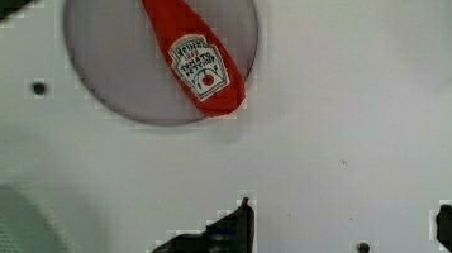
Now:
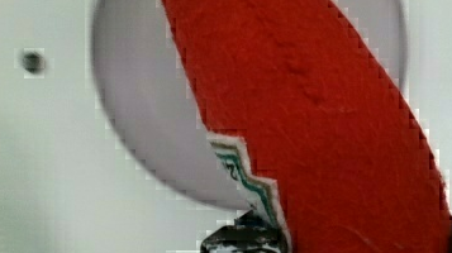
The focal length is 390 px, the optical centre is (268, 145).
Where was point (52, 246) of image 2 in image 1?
out of view
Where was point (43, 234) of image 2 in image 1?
out of view
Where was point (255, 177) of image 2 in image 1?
moved
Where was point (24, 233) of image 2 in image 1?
out of view
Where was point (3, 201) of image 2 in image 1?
out of view
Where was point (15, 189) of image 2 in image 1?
out of view
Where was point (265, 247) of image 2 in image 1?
on the gripper
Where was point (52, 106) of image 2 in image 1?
out of view
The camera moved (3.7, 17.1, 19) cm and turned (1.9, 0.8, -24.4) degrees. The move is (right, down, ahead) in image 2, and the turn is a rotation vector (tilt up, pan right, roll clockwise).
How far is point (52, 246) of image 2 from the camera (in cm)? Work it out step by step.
Match in image 1: out of view, so can't triangulate
Depth ≈ 29.2 cm
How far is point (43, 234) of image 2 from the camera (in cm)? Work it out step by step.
Match in image 1: out of view, so can't triangulate
Depth ≈ 29.2 cm
